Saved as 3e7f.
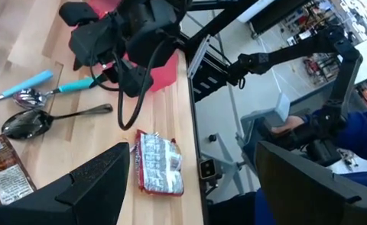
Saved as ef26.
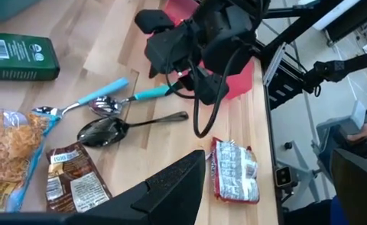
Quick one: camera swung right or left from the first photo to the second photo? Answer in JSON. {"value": "left"}
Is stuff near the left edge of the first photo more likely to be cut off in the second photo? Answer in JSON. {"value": "no"}
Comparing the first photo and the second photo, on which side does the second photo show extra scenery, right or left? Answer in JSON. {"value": "left"}
